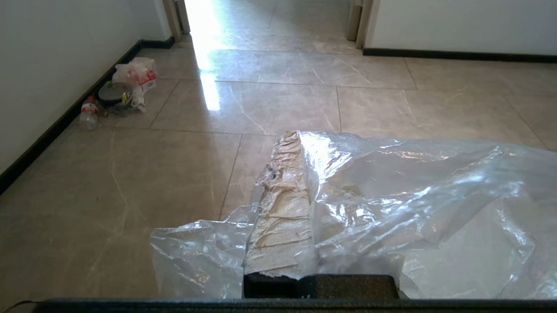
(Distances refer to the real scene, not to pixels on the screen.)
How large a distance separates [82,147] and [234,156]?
0.62m

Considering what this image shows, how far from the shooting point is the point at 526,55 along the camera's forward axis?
63.71 inches

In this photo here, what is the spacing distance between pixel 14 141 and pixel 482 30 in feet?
7.37

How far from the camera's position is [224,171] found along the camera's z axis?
1032mm

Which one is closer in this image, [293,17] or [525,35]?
[525,35]

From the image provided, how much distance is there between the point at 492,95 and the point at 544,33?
0.55 meters

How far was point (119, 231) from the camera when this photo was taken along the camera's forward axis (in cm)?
85.7

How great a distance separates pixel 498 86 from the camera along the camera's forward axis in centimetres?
144.9

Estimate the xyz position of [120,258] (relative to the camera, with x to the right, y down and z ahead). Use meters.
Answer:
(-0.454, 0.289, 0.796)

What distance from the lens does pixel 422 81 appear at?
4.856ft

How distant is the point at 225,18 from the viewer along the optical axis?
214.9cm

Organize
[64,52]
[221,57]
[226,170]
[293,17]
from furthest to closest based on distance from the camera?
1. [293,17]
2. [221,57]
3. [64,52]
4. [226,170]

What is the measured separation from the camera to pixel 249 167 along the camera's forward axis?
104.6 centimetres

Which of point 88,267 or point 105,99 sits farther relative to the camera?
point 105,99

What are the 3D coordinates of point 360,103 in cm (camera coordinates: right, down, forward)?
(38.5, -25.6, 133.7)

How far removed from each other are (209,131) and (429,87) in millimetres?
1124

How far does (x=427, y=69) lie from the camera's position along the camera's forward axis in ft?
5.16
